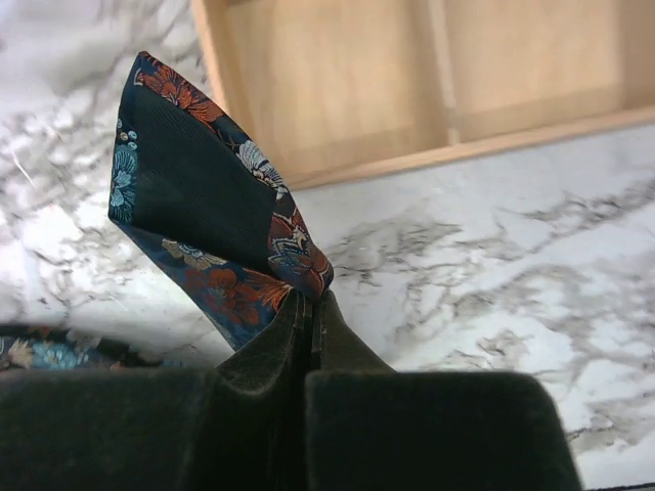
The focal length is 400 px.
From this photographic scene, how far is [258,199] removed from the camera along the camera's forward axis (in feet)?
0.404

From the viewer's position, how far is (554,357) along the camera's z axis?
0.877 feet

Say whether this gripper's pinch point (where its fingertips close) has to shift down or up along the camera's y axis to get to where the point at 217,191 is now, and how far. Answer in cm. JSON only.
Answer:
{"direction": "up", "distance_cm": 3.6}

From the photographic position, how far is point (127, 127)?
0.112m

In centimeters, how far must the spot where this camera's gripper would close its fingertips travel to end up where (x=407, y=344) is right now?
14.4

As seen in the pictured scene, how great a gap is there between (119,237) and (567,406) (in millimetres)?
328

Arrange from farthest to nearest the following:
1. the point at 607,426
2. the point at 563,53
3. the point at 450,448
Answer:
the point at 607,426, the point at 563,53, the point at 450,448

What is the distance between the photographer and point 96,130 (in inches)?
10.05

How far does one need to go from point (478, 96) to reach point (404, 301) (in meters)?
0.133

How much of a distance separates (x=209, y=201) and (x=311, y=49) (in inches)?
6.03

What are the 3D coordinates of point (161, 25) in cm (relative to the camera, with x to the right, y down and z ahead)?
(-10.2, -13.4, 23.8)

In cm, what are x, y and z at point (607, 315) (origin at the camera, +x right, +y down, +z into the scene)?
(18.0, 4.4, 25.8)

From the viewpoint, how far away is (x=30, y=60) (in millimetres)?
249

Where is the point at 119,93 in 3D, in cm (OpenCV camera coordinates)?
(-13.3, -9.7, 24.9)

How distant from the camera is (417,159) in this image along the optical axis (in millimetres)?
198

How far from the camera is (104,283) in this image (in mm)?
278

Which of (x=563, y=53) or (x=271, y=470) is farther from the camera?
(x=563, y=53)

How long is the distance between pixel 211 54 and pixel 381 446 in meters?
0.207

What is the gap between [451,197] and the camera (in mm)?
249

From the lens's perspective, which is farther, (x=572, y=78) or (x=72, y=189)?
(x=72, y=189)

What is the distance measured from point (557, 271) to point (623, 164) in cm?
7.4

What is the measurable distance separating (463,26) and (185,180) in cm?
19.0

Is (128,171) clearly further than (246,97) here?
No

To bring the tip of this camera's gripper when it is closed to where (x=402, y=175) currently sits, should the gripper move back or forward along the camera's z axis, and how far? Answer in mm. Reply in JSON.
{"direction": "forward", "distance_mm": 99}

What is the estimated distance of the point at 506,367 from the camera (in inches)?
10.67

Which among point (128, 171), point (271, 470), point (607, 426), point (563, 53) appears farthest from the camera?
point (607, 426)

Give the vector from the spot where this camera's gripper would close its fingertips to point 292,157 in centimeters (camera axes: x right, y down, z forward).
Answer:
(-1.8, -7.6, 9.7)
